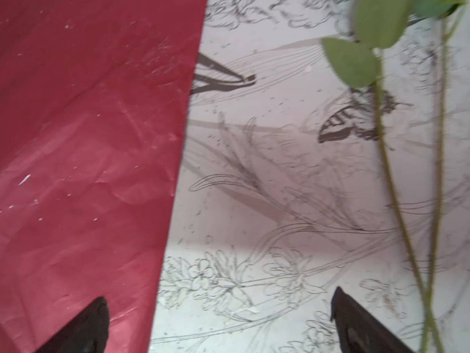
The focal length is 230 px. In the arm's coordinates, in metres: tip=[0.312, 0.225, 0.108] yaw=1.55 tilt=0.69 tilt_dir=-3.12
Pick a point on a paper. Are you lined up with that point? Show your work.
Paper: at (282, 226)
Spot straight below the gripper: (222, 272)
Error right in the image ≈ 0.051 m
Error up in the image ≈ 0.033 m
Image right, in the arm's axes = (cos(yaw), sin(yaw)) = (cos(1.55), sin(1.55)) = (0.021, 1.000)
Image up, in the arm's axes = (-sin(yaw), cos(yaw)) = (-1.000, 0.021)
Move = error right × image right + error up × image up = 0.051 × (0.021, 1.000) + 0.033 × (-1.000, 0.021) = (-0.032, 0.052) m
New position = tip + move = (0.312, 0.225) + (-0.032, 0.052) = (0.280, 0.277) m
Length of the move = √((-0.032)² + 0.052²) = 0.061 m
Lined up (within 0.02 m)? 0.061 ≥ 0.02, so no
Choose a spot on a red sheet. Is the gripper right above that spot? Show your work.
Red sheet: at (26, 250)
Spot straight below the gripper: (222, 272)
Error right in the image ≈ -0.160 m
Error up in the image ≈ 0.017 m
Image right, in the arm's axes = (cos(yaw), sin(yaw)) = (cos(1.55), sin(1.55)) = (0.021, 1.000)
Image up, in the arm's axes = (-sin(yaw), cos(yaw)) = (-1.000, 0.021)
Move = error right × image right + error up × image up = -0.160 × (0.021, 1.000) + 0.017 × (-1.000, 0.021) = (-0.020, -0.160) m
New position = tip + move = (0.312, 0.225) + (-0.020, -0.160) = (0.292, 0.065) m
Length of the move = √((-0.020)² + (-0.160)²) = 0.161 m
Lined up (within 0.02 m)? 0.161 ≥ 0.02, so no
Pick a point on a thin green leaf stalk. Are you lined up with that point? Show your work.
Thin green leaf stalk: at (378, 93)
Spot straight below the gripper: (222, 272)
Error right in the image ≈ 0.143 m
Error up in the image ≈ 0.144 m
Image right, in the arm's axes = (cos(yaw), sin(yaw)) = (cos(1.55), sin(1.55)) = (0.021, 1.000)
Image up, in the arm's axes = (-sin(yaw), cos(yaw)) = (-1.000, 0.021)
Move = error right × image right + error up × image up = 0.143 × (0.021, 1.000) + 0.144 × (-1.000, 0.021) = (-0.141, 0.146) m
New position = tip + move = (0.312, 0.225) + (-0.141, 0.146) = (0.171, 0.371) m
Length of the move = √((-0.141)² + 0.146²) = 0.203 m
Lined up (within 0.02 m)? 0.203 ≥ 0.02, so no
